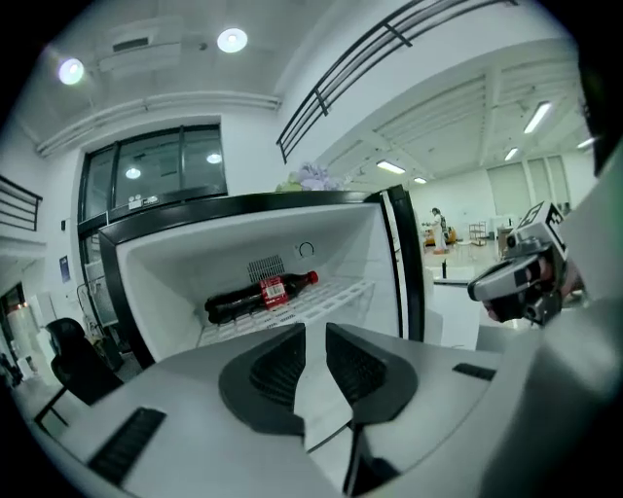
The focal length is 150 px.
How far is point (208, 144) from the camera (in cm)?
253.4
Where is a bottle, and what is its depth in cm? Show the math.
Position in the image: (274, 291)
Edge pixels: (257, 282), (266, 308)
Size in the image = √((266 − 257)² + (308 − 282)²) = 28 px
True size ≈ 5.5 cm
Depth = focal length × true size / size in the image = 150 × 5.5 / 28 = 29.5 cm
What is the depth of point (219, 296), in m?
0.26
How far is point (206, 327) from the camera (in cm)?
24.4
